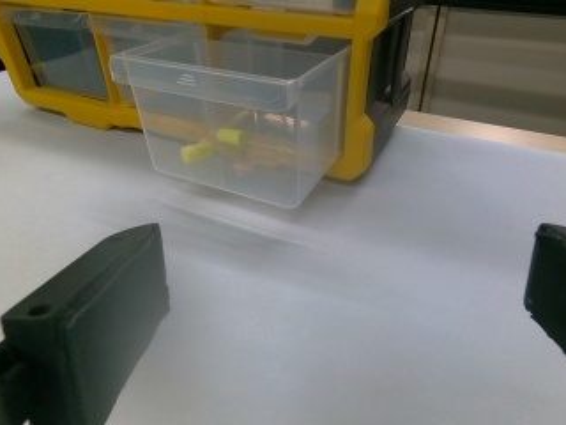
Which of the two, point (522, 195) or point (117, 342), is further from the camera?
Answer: point (522, 195)
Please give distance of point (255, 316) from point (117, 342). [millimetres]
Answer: 132
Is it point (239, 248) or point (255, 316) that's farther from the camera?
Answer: point (239, 248)
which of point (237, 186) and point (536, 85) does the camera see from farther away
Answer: point (536, 85)
